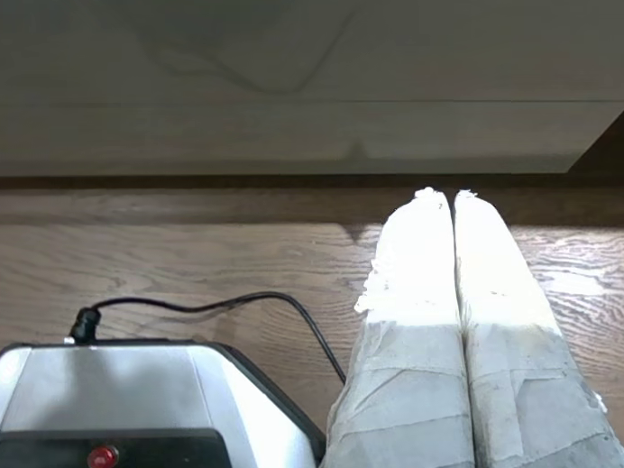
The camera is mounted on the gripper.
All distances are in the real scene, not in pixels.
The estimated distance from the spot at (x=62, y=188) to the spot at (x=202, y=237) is 242 millimetres.
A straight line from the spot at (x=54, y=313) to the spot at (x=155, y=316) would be 158 millimetres long.
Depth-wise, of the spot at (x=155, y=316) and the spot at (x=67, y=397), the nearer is the spot at (x=67, y=397).
